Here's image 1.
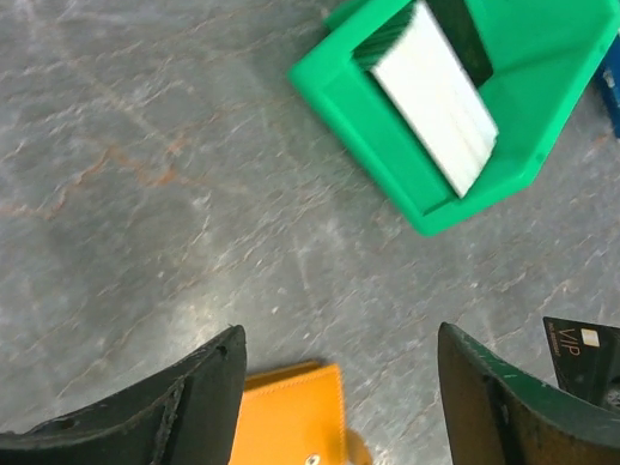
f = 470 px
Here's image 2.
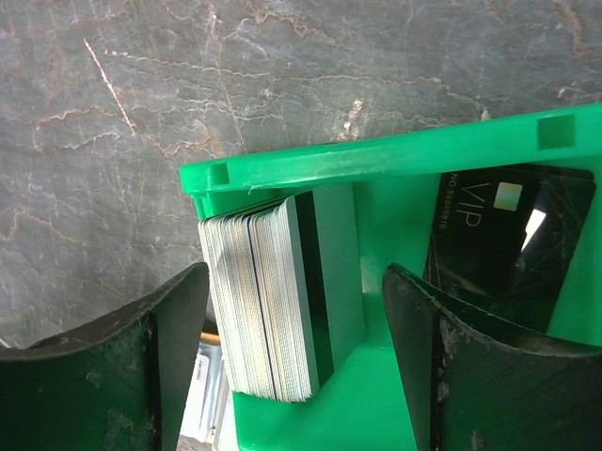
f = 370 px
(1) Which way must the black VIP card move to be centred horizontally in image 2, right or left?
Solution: left
